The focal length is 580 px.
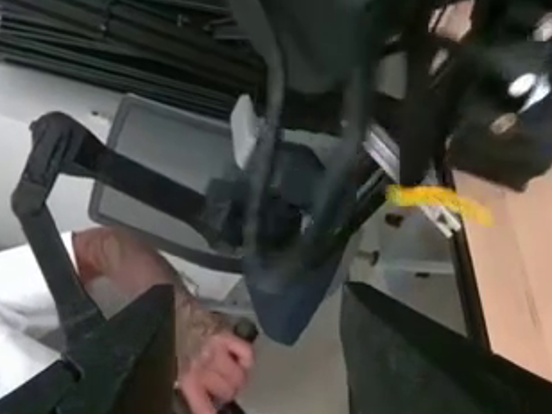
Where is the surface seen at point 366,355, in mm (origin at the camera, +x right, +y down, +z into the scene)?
(14, 23, 93)

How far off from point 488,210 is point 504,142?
1.131 feet

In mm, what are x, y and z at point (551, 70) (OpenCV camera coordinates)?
(85, -43, 193)

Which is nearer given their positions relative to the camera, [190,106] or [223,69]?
[223,69]

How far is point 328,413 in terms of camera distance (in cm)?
226.5

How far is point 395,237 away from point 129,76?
5.245 feet

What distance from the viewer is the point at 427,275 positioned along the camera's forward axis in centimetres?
194.0

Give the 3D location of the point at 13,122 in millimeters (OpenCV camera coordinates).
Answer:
(-1347, -432, 2849)

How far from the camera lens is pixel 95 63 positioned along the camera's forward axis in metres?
2.88

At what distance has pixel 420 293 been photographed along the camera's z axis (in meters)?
1.97

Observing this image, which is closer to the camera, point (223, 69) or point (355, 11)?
point (355, 11)

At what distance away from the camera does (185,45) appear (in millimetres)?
530

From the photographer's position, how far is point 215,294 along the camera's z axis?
1.98 meters

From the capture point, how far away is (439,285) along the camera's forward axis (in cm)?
189.1

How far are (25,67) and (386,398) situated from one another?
3.31 m

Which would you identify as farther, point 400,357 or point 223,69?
point 223,69

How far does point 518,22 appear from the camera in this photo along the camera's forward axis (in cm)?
19.7

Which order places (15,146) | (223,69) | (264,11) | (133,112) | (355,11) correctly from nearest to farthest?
1. (355,11)
2. (264,11)
3. (223,69)
4. (133,112)
5. (15,146)

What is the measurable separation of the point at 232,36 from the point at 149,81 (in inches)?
96.80

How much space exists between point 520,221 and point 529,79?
325 millimetres

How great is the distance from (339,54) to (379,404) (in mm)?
135

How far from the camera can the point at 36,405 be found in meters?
0.06

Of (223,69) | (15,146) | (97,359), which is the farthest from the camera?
(15,146)
